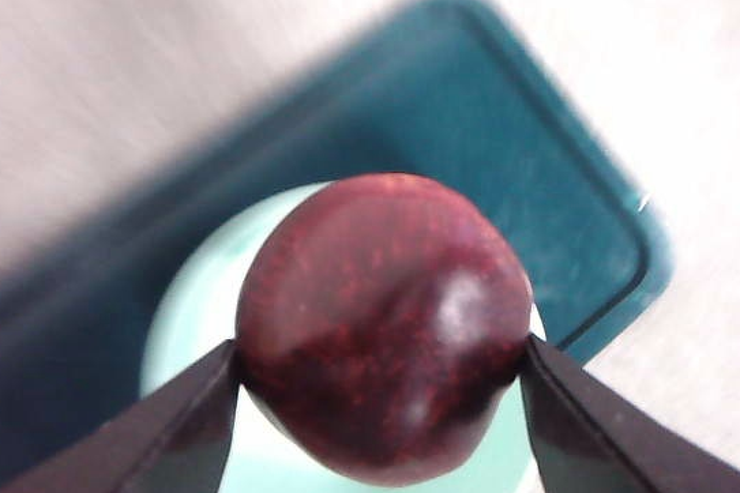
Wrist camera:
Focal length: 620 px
How wide is the apple, so I know how far to open the claw? Report lengths in inches. Number only.
2.0
Distance of the apple @ x=382, y=316 relative to the teal bowl @ x=277, y=489? Report lengths in inches. Number only.
5.3
Estimate how far from the lens the teal bowl is. Report lengths in inches. Number only.
8.2
